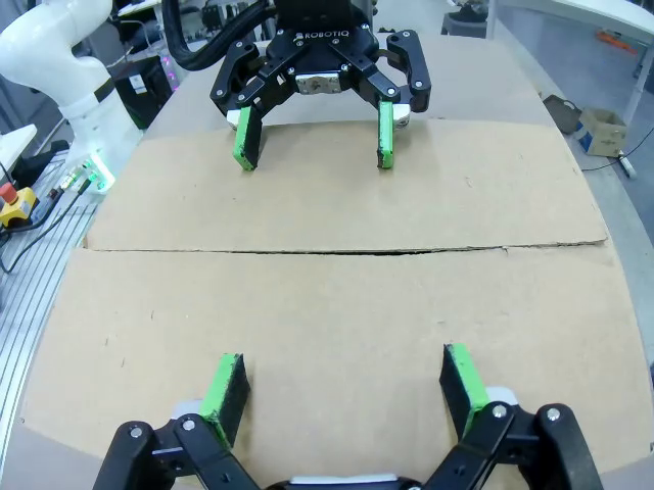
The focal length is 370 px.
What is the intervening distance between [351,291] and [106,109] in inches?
23.95

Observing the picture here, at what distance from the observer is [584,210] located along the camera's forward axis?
0.654ft

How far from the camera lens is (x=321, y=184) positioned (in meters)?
0.233

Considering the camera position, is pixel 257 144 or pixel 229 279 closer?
pixel 229 279

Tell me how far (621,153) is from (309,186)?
2052mm

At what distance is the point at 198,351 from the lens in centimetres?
17.1

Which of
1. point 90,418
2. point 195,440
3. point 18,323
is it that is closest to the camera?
point 195,440

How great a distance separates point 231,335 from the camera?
0.176 meters

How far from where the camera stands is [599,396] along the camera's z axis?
121 millimetres

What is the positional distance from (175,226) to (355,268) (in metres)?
0.120

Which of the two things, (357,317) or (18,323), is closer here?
(357,317)

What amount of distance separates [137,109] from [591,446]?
2.246m

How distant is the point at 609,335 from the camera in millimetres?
136

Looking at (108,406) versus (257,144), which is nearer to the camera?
(108,406)

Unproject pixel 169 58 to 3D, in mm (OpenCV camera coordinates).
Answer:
(-981, -1210, 1917)

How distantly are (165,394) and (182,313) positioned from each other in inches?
1.77

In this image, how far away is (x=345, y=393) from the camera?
154mm

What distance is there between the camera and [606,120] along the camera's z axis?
140.1 centimetres

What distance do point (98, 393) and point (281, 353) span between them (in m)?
0.104

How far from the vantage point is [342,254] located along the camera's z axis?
200 millimetres

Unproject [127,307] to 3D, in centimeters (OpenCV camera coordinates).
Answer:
(-11.5, 3.1, 19.0)

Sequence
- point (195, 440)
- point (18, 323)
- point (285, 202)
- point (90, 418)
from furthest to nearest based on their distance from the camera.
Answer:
1. point (18, 323)
2. point (285, 202)
3. point (90, 418)
4. point (195, 440)

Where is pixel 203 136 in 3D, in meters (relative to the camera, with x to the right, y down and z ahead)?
(-0.101, -0.097, 0.281)
